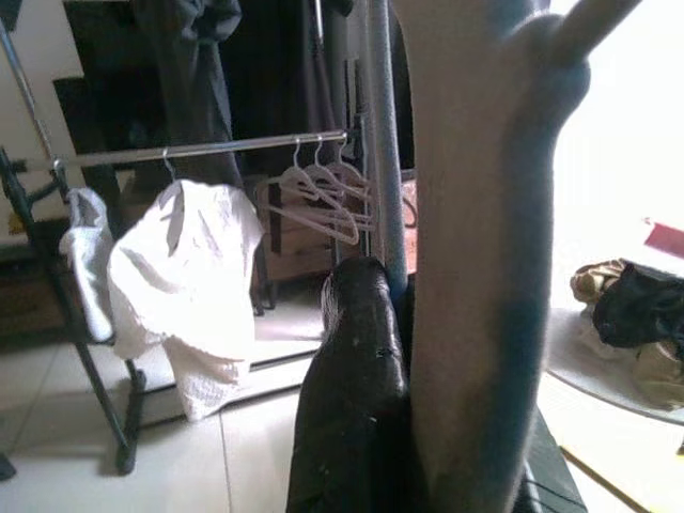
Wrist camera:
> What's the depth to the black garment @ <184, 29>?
Approx. 34.3 inches
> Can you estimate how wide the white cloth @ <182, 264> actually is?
Approx. 11.2 inches
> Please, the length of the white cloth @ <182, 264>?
Approx. 15.8 inches
